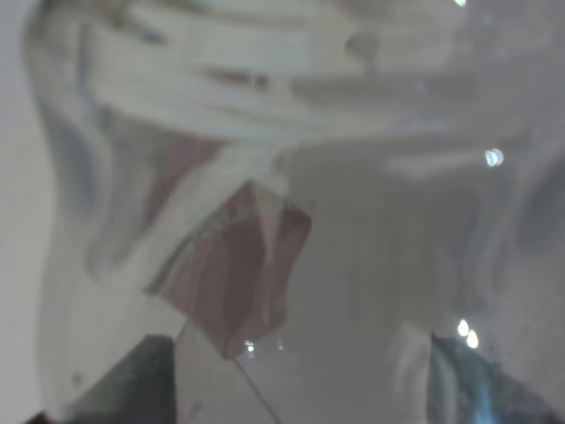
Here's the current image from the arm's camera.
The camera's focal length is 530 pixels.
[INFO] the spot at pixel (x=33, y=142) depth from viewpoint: 24.7 cm.
